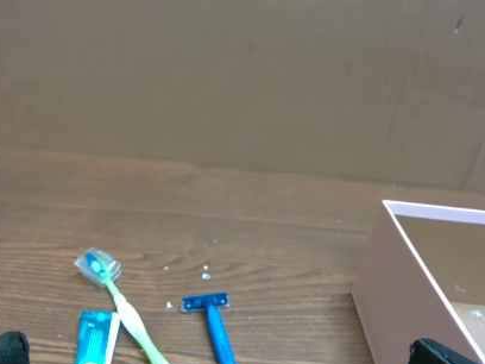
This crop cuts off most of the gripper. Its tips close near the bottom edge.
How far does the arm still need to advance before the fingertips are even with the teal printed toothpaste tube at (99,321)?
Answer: Around 0.165 m.
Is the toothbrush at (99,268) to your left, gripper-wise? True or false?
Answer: True.
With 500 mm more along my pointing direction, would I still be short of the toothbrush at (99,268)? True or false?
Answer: False.
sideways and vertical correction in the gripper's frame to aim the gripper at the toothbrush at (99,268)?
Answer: Left by 0.110 m and down by 0.123 m.
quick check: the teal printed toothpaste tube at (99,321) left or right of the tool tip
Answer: Left.
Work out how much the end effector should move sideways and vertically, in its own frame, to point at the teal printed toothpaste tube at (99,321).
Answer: Left by 0.096 m and down by 0.136 m.
